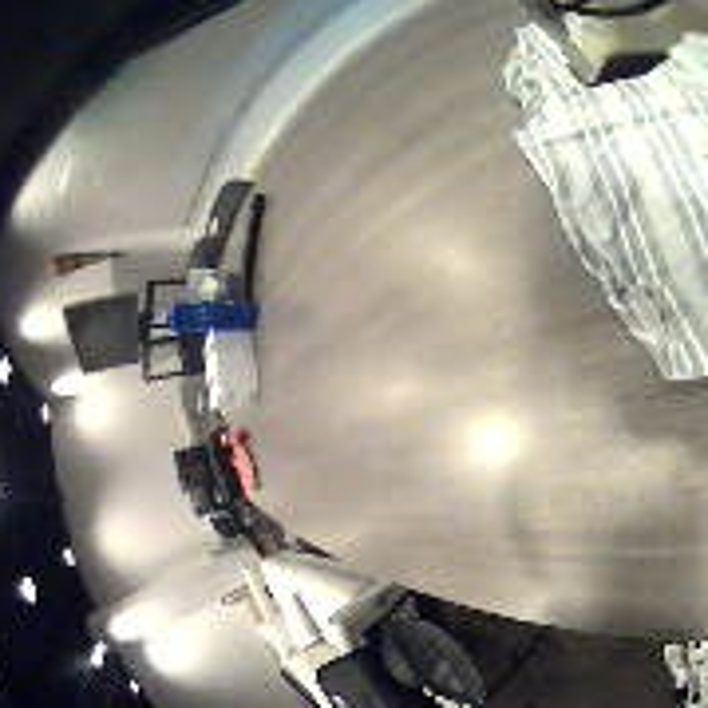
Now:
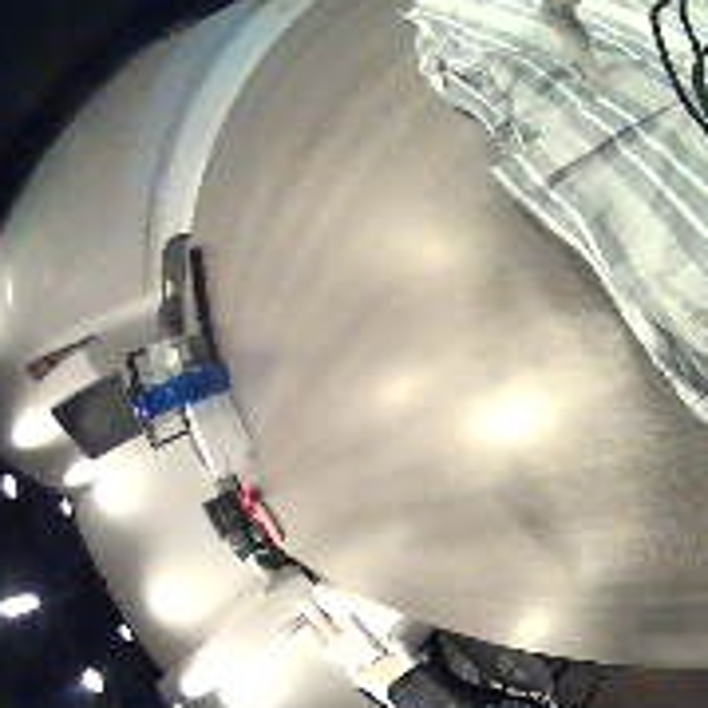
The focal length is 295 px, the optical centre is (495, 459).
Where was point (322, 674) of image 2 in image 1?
[251, 649]
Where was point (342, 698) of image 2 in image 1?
[266, 678]
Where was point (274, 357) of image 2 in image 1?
[307, 313]
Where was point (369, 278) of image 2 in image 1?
[419, 264]
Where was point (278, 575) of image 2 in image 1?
[229, 543]
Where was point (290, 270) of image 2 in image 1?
[350, 241]
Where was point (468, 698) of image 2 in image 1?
[398, 696]
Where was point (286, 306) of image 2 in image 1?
[337, 269]
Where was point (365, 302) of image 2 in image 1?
[411, 281]
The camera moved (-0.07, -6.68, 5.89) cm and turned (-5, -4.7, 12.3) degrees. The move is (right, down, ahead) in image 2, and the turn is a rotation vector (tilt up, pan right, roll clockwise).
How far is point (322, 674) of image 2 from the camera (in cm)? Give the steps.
Same point in image 1: (251, 649)
Lens distortion: too large to triangulate
Estimated depth ≈ 297.7 cm
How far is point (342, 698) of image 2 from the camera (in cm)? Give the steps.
Same point in image 1: (266, 678)
Lens distortion: too large to triangulate
Estimated depth ≈ 287.5 cm
